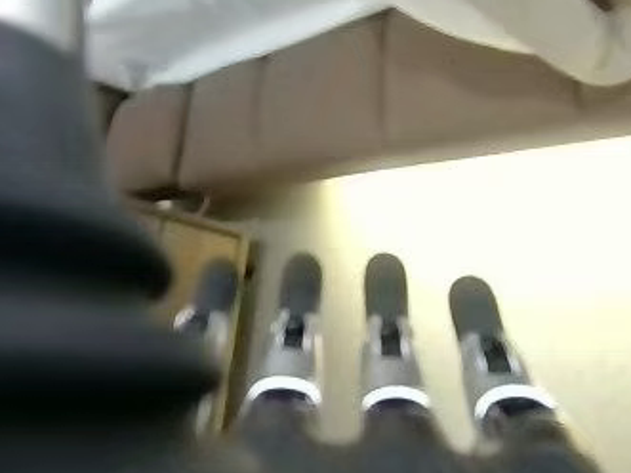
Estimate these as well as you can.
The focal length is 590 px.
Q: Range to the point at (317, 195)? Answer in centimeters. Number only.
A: 87.8
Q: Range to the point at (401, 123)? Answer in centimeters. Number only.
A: 59.5
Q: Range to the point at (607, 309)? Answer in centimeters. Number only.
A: 62.3
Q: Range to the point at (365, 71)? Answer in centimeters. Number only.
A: 63.0
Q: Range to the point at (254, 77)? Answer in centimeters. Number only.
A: 75.8
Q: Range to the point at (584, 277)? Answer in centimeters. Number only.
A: 63.9
